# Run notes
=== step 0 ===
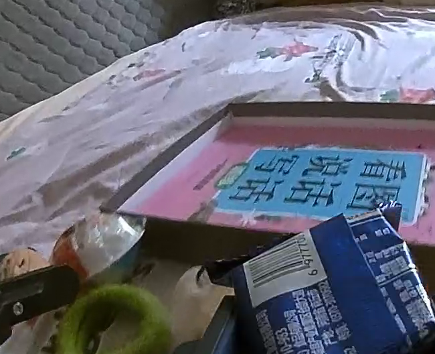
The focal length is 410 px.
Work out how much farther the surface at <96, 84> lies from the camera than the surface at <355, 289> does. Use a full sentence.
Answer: From the camera, the surface at <96, 84> is more distant than the surface at <355, 289> by 72.2 cm.
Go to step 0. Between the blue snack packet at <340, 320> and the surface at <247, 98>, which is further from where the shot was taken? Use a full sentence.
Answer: Comparing the blue snack packet at <340, 320> and the surface at <247, 98>, the more distant object is the surface at <247, 98>.
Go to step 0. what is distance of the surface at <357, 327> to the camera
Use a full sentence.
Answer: The distance from the camera to the surface at <357, 327> is 8.6 cm.
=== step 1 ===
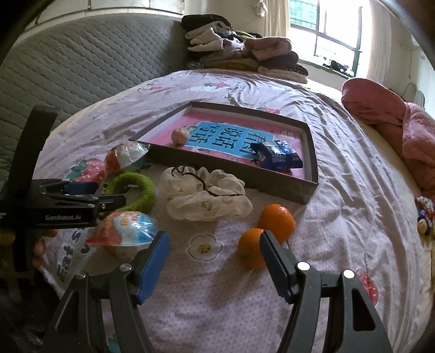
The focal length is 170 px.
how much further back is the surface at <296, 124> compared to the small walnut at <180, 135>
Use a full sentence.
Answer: The surface at <296, 124> sits deeper in the scene than the small walnut at <180, 135>, by 6.1 cm.
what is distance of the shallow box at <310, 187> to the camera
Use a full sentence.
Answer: Looking through the camera, the shallow box at <310, 187> is about 18.2 cm away.
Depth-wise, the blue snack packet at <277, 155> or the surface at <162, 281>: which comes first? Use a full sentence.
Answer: For the blue snack packet at <277, 155> versus the surface at <162, 281>, closer to the camera is the surface at <162, 281>.
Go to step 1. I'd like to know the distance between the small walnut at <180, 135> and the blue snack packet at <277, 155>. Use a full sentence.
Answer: The real-world distance between the small walnut at <180, 135> and the blue snack packet at <277, 155> is approximately 16.0 cm.
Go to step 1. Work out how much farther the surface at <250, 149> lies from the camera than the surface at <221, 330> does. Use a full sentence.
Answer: The depth of the surface at <250, 149> minus the depth of the surface at <221, 330> comes out to 17.1 cm.
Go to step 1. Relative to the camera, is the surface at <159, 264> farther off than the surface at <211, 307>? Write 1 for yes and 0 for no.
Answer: 0
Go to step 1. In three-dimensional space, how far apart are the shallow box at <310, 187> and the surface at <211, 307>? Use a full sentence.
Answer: The surface at <211, 307> lies at a distance from the shallow box at <310, 187> of about 17.2 cm.
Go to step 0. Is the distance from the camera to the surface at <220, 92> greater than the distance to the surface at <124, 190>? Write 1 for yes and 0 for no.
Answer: 1
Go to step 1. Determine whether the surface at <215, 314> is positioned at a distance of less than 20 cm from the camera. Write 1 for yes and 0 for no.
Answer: 1
